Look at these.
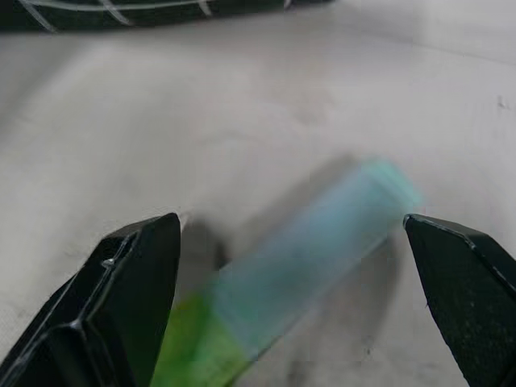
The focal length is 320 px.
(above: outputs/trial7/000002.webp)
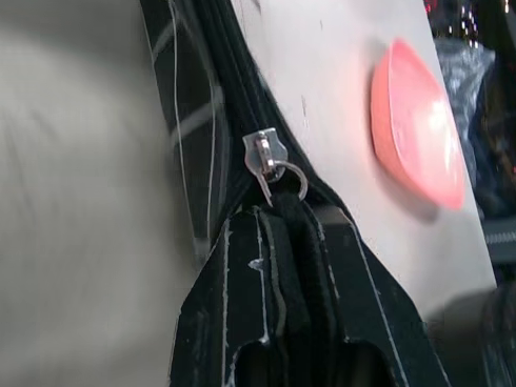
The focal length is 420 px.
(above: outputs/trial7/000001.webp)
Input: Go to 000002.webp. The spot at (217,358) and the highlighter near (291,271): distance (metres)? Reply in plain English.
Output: Around 0.032 metres, point to point.
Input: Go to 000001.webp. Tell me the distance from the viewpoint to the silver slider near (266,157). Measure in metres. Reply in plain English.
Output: About 0.092 metres from the camera.
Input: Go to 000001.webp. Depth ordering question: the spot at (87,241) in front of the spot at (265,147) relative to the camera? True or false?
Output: false
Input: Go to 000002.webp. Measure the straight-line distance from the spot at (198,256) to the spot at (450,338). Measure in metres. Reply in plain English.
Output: Straight line: 0.074 metres.
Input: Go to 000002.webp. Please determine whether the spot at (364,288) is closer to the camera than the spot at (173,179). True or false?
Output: true
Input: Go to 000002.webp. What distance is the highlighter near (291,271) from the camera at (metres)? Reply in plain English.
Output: It's 0.096 metres away.
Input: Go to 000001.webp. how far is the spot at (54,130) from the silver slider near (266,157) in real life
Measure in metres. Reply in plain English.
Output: roughly 0.103 metres
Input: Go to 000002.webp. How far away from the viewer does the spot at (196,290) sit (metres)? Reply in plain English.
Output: Depth: 0.099 metres.
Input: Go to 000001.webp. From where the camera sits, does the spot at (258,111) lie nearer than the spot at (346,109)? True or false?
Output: true
